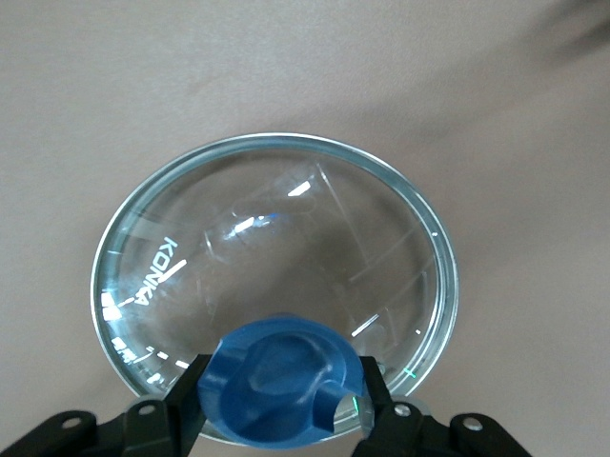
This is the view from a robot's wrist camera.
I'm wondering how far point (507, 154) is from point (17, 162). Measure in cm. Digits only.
24.4
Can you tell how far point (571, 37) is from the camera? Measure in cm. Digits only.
18.5
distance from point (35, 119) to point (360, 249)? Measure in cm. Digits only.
16.4
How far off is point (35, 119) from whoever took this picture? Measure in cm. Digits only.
16.7
